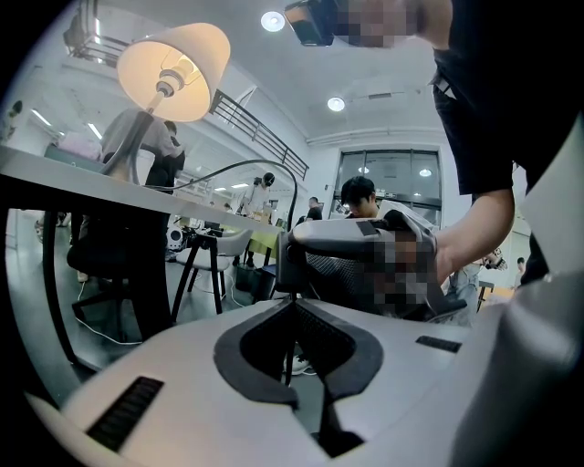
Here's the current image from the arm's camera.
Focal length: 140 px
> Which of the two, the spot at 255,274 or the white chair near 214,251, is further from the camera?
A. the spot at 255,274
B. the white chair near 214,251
A.
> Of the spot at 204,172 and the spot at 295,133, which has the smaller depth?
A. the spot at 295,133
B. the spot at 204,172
B.
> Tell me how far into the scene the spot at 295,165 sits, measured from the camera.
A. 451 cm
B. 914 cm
A.
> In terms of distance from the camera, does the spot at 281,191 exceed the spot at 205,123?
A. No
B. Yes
B.
